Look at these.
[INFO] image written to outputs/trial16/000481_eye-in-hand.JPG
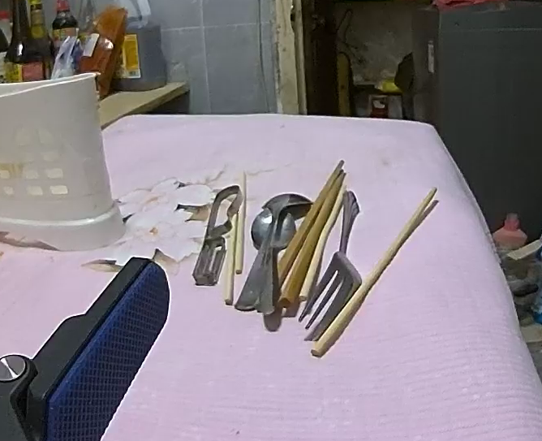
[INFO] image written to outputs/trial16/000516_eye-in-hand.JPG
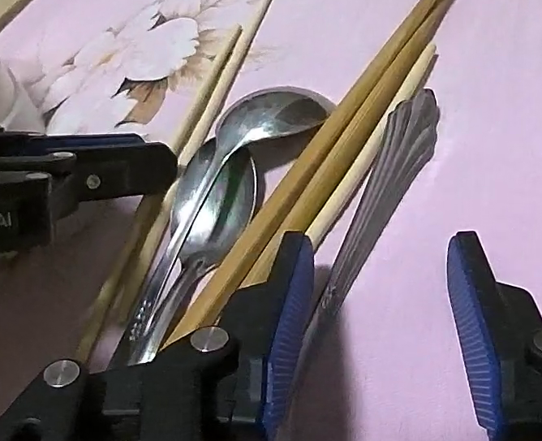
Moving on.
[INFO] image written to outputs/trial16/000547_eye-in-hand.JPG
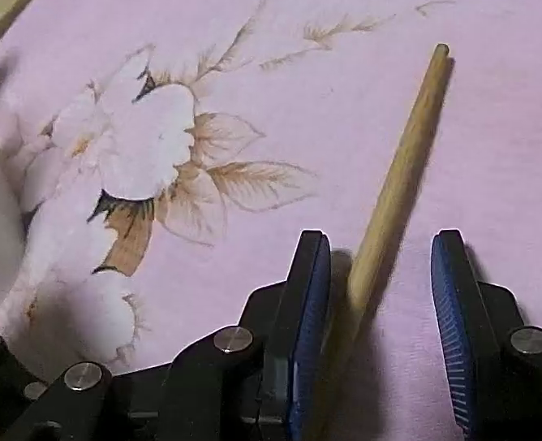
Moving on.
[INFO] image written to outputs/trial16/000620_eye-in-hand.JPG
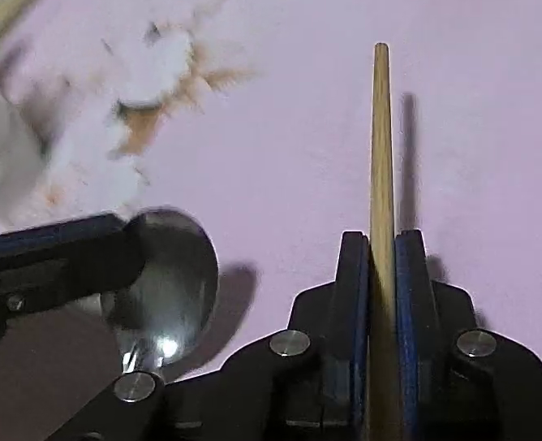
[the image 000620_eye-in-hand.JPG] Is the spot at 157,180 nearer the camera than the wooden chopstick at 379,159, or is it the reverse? the wooden chopstick at 379,159
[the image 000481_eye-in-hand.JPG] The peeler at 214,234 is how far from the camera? roughly 398 mm
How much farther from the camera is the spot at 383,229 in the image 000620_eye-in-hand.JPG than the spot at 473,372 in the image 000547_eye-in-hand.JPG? 46 mm
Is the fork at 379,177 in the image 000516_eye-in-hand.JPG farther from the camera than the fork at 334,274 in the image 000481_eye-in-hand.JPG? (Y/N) N
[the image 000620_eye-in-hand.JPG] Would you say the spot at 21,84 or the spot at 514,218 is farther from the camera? the spot at 21,84
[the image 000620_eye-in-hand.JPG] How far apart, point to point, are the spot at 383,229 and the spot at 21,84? roughly 283 mm
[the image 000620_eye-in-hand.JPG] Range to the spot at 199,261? roughly 146 mm
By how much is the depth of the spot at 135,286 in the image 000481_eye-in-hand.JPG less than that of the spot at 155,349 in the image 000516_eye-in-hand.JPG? 42 mm
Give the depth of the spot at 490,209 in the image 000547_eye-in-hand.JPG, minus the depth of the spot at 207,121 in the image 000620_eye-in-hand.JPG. -84 mm
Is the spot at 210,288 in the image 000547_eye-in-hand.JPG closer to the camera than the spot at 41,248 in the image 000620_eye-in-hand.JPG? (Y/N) N
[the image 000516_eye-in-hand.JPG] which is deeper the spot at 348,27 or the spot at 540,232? the spot at 348,27
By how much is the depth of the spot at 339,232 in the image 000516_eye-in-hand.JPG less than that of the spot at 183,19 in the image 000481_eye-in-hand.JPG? 877 mm
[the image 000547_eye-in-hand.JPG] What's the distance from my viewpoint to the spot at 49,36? roughly 281 mm
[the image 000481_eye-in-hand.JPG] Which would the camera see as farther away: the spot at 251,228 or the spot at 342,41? the spot at 342,41
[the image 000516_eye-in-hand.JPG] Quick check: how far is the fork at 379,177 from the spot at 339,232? roughly 21 mm
